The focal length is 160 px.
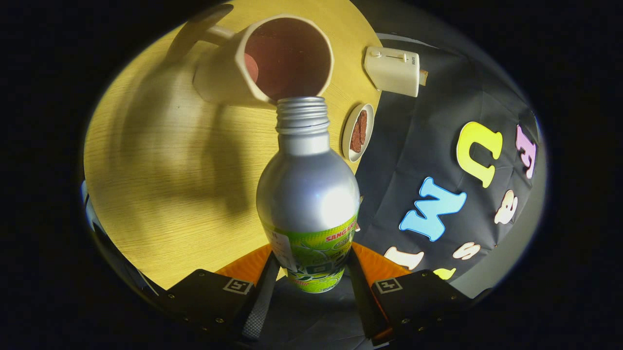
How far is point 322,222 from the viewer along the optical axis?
3.05 inches

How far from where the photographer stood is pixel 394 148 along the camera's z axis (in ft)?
2.17

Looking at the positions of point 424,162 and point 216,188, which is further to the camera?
point 424,162

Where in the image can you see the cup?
(265,63)

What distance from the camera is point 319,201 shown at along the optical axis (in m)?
0.07

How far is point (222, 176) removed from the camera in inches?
8.00

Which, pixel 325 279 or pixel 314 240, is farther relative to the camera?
pixel 325 279

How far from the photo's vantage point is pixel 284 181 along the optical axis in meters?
0.08

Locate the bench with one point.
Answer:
[160, 195]

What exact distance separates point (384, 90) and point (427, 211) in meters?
0.65

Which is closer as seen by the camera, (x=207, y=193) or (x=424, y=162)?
(x=207, y=193)

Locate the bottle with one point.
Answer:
(308, 195)

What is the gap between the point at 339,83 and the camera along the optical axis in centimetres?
31.1

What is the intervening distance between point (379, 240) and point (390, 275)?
0.78m

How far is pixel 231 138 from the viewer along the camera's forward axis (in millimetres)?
190

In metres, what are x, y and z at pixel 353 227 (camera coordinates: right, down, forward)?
(0.024, 0.034, 0.096)

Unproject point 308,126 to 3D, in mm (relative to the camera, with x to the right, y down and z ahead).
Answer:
(-3, -30, 71)

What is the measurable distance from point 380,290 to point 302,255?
5.5cm

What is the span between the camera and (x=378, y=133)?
0.68 metres

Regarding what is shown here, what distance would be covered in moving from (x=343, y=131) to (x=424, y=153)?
462 millimetres
